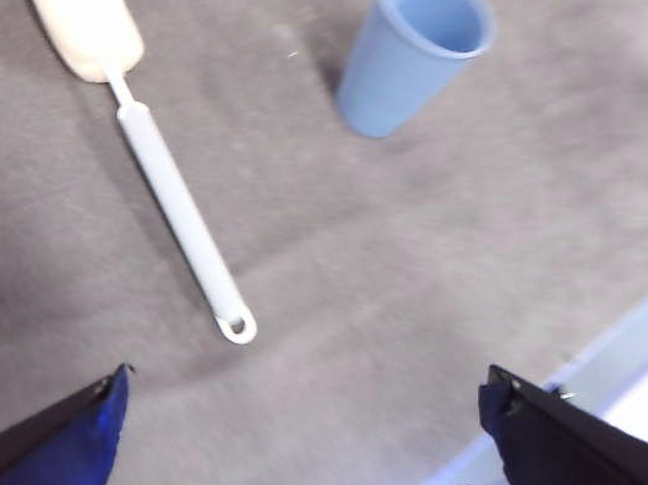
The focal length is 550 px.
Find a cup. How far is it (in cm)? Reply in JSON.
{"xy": [404, 70], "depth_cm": 36.7}
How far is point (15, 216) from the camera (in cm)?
32.4
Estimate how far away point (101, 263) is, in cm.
33.0
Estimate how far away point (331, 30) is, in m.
0.47
